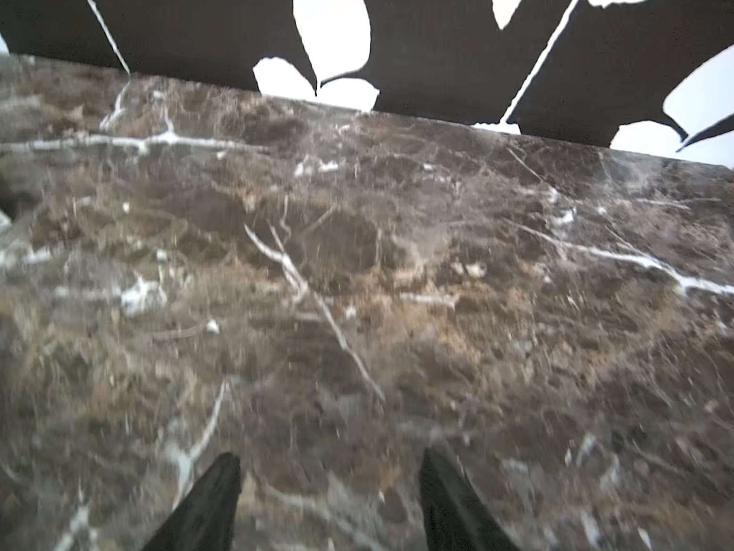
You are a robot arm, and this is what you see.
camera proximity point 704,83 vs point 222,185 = point 222,185
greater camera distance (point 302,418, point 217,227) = point 217,227
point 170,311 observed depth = 21.7 centimetres
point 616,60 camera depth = 32.0 centimetres
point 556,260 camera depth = 28.7 centimetres
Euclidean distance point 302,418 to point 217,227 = 16.0 centimetres
